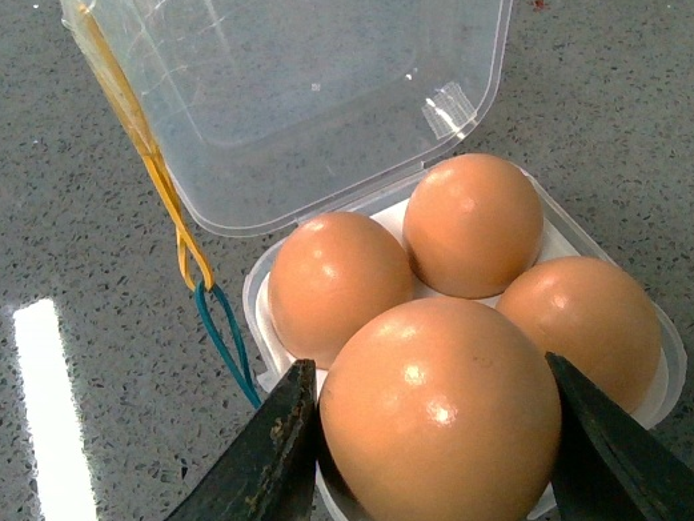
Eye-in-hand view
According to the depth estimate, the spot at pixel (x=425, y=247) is 6 in from the camera.
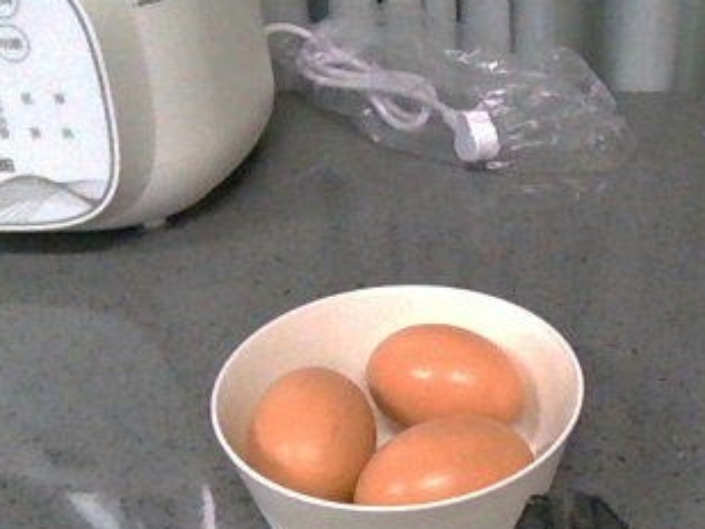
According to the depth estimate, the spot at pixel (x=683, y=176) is 21 in from the camera.
